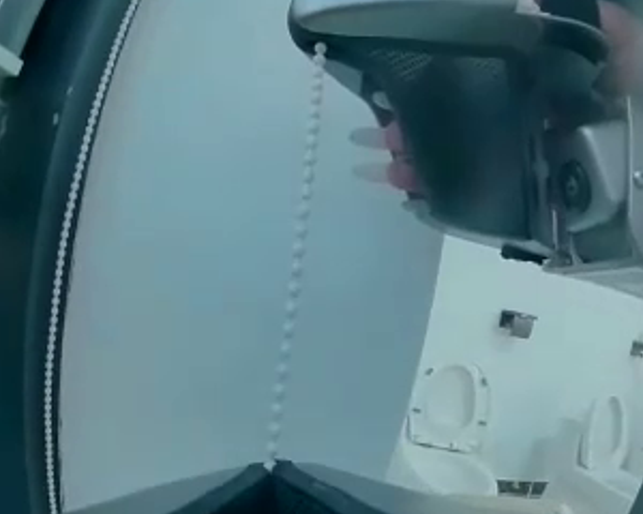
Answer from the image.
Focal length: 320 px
The spot at (41,123) vs the spot at (346,480), which is nearer the lens?
=> the spot at (346,480)
Between the spot at (243,480) and the spot at (421,384), which is further from where the shot was taken?
=> the spot at (421,384)
Would you say the spot at (69,208) sits under 10 cm away from the camera? (Y/N)
=> N
How far into the scene is the spot at (56,247), counting from the camera?
=> 15.7 cm
Taking depth into account, what's the distance between the spot at (69,208) and the spot at (346,480)?
=> 20.7 cm
